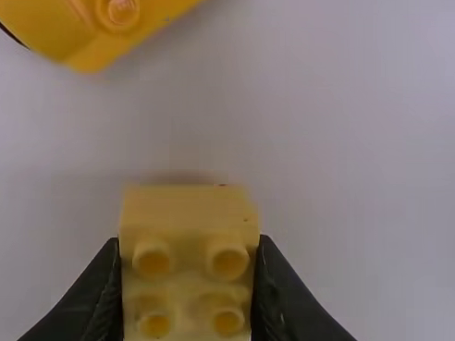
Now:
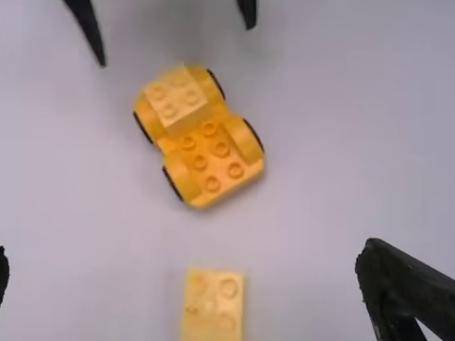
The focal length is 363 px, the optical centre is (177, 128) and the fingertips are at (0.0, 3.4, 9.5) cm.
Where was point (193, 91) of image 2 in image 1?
out of view
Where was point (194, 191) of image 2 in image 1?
[69, 38]
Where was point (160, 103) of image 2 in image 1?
out of view
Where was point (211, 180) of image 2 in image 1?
out of view
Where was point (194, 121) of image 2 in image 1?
out of view
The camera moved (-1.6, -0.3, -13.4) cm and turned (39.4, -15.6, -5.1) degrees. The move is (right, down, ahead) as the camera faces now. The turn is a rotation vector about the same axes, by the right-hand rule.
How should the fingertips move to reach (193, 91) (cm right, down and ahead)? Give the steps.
Same point in image 1: out of view, so can't triangulate
Depth ≈ 22.8 cm
Right of the camera = (x - centre x) × depth / focal length = (193 - 177) × 22.8 / 363 = 1.0 cm
Down from the camera = (y - centre y) × depth / focal length = (91 - 128) × 22.8 / 363 = -2.3 cm
From the fingertips = (right, down, depth) - fingertips = (1.0, -2.3, 22.8) - (0.0, 3.4, 9.5) = (1.0, -5.7, 13.3) cm
Would closing now pinch that exact spot? no
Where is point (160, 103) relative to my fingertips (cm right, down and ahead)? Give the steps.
Same point in image 1: out of view, so can't triangulate
Depth ≈ 23.1 cm
Right of the camera = (x - centre x) × depth / focal length = (160 - 177) × 23.1 / 363 = -1.1 cm
Down from the camera = (y - centre y) × depth / focal length = (103 - 128) × 23.1 / 363 = -1.6 cm
From the fingertips = (right, down, depth) - fingertips = (-1.1, -1.6, 23.1) - (0.0, 3.4, 9.5) = (-1.1, -5.0, 13.6) cm
Would closing now pinch that exact spot? no
